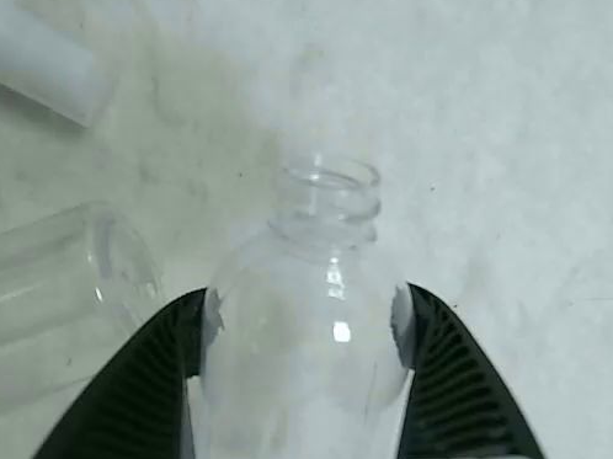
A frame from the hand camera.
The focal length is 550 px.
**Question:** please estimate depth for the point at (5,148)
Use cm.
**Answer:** 14.7

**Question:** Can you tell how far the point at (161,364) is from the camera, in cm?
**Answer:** 10.8

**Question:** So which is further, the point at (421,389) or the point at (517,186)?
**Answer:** point at (517,186)

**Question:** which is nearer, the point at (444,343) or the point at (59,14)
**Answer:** point at (444,343)

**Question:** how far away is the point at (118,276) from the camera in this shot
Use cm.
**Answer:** 15.5

